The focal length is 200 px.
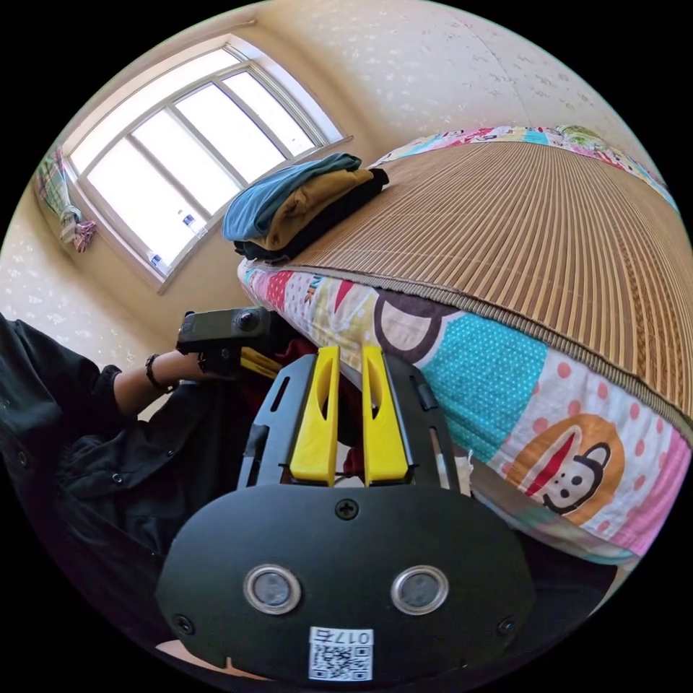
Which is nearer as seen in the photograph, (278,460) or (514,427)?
(278,460)

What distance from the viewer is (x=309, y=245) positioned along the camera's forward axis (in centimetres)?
53.0

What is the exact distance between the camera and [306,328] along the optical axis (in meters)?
0.373

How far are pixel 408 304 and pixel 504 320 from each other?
0.096 meters

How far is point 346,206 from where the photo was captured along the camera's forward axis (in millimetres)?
523

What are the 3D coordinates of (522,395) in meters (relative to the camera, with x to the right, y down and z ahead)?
(0.127, 0.030, 0.112)

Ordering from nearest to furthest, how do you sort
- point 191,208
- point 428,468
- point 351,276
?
point 428,468 < point 351,276 < point 191,208

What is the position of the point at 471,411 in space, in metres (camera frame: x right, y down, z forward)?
(0.102, 0.046, 0.144)

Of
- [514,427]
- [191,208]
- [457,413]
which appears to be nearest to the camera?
[514,427]

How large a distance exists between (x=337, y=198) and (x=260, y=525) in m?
0.679

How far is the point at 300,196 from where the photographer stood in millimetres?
429

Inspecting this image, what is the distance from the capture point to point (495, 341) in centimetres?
13.6

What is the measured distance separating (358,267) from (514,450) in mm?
291

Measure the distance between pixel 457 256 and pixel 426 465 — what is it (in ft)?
0.748

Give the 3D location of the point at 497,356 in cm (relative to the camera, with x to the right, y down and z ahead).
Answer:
(11.7, 0.1, 13.2)

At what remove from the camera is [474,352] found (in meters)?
0.145

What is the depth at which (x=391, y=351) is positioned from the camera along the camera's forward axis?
0.205 meters

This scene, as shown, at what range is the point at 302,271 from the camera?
403 mm

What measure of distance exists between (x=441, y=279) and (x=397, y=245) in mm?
120

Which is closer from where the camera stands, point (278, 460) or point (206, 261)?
point (278, 460)

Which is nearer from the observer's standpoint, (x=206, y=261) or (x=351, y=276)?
(x=351, y=276)

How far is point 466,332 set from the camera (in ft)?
0.505

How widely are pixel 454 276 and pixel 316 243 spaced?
0.431m
